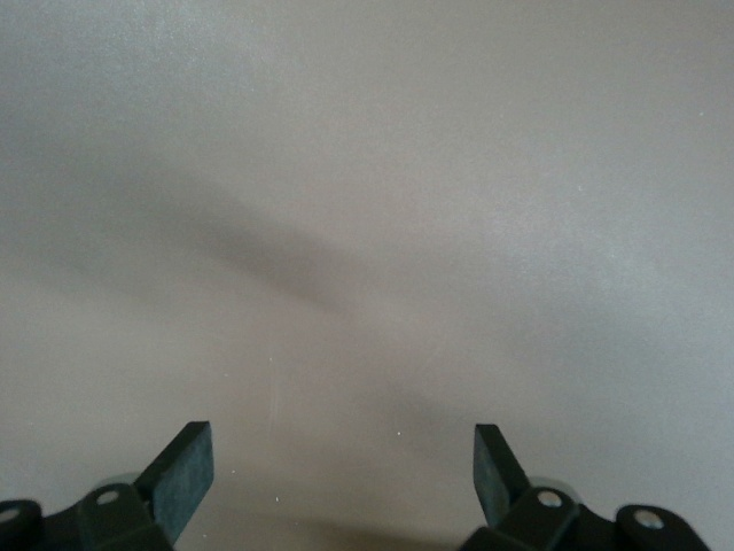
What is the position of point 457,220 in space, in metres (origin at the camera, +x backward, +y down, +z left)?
(-0.253, -0.034, -0.049)

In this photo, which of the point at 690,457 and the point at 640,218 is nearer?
the point at 640,218

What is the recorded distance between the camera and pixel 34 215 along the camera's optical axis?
24.5 centimetres

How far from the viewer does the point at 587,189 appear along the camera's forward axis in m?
0.251

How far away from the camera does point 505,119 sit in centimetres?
24.0

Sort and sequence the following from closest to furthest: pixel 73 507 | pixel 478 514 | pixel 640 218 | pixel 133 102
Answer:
1. pixel 73 507
2. pixel 133 102
3. pixel 640 218
4. pixel 478 514

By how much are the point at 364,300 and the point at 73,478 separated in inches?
8.92

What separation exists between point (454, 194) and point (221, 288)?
14.5 centimetres

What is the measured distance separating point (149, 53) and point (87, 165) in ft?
0.226

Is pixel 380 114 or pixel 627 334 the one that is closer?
pixel 380 114

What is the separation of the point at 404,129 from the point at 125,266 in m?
0.176

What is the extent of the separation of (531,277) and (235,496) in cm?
24.0

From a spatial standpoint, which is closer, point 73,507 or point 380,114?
point 73,507

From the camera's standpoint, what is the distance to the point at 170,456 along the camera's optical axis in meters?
0.125

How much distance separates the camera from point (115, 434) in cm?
28.3

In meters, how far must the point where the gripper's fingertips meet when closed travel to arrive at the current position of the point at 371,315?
0.111

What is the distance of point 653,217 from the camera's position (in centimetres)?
25.6

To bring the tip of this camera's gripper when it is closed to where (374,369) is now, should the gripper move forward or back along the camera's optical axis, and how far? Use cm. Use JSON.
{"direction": "forward", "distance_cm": 11.2}

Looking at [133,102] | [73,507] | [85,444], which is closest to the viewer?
[73,507]

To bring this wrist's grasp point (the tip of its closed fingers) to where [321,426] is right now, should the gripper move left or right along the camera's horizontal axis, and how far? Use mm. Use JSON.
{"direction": "left", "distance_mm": 21}

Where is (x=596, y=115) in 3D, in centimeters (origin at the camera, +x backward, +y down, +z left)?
(-24.0, -9.0, -12.3)

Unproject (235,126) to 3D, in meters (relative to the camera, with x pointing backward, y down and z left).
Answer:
(-0.237, -0.082, 0.072)

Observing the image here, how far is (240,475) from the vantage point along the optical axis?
0.963 ft

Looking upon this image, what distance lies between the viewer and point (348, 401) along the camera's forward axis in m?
0.281

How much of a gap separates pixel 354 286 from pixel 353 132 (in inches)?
3.39

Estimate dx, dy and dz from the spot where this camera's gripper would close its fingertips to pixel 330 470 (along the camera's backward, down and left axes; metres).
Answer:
(-0.130, 0.064, 0.016)

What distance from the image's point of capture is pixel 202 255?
254mm
